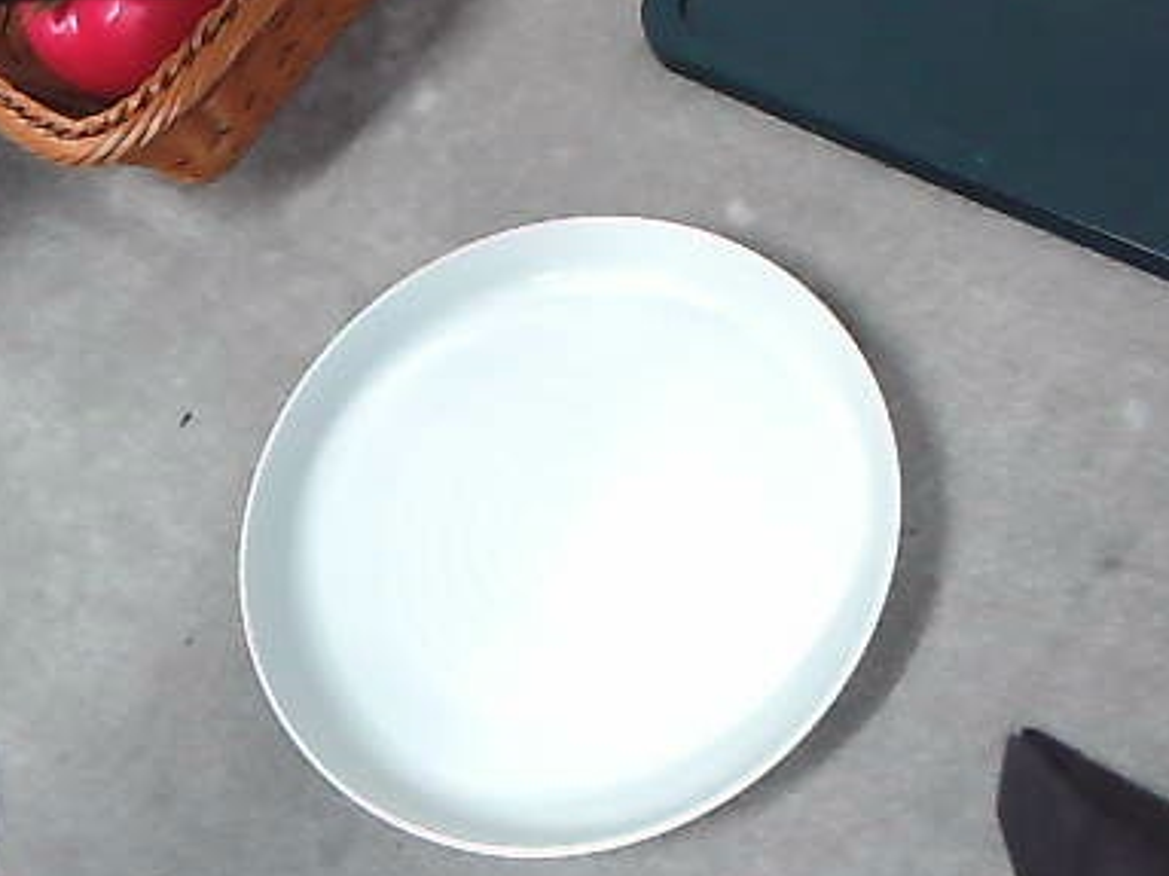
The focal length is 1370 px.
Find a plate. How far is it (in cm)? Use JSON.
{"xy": [569, 529], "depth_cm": 38.4}
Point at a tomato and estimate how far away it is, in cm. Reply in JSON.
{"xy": [120, 13], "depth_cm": 45.2}
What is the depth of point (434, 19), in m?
0.486
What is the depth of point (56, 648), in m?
0.426
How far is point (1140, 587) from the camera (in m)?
0.333
